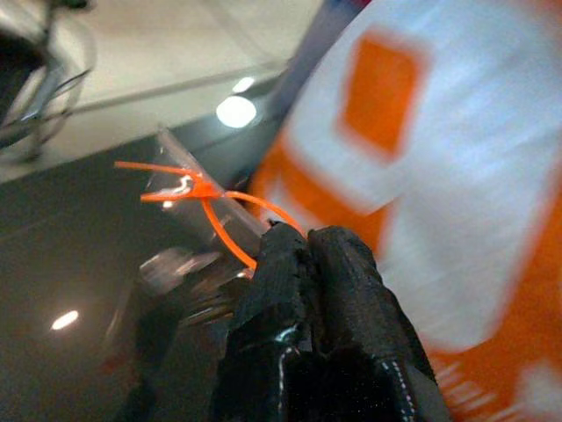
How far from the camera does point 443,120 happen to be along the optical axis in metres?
0.176

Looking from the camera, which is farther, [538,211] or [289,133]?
[289,133]

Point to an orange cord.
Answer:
[205,188]

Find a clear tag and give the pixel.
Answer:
(185, 214)

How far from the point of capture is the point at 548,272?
6.43 inches

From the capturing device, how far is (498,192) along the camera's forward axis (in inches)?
6.56

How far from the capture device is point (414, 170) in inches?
7.47

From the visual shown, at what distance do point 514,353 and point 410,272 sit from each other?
6.5 cm

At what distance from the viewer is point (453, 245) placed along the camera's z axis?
187mm

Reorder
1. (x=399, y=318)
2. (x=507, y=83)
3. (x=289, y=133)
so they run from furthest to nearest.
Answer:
(x=289, y=133), (x=507, y=83), (x=399, y=318)

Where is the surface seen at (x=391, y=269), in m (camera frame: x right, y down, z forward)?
(0.067, 0.038, 0.215)

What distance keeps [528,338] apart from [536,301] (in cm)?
2.3

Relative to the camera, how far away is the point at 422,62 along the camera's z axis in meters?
0.181

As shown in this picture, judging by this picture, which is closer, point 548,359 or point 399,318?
point 399,318

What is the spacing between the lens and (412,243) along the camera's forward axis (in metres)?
0.201

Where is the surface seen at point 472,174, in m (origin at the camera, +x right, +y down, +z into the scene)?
(0.094, -0.016, 0.172)

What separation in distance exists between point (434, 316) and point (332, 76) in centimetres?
16.3

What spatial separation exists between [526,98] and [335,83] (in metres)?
0.109

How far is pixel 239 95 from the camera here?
0.405 meters
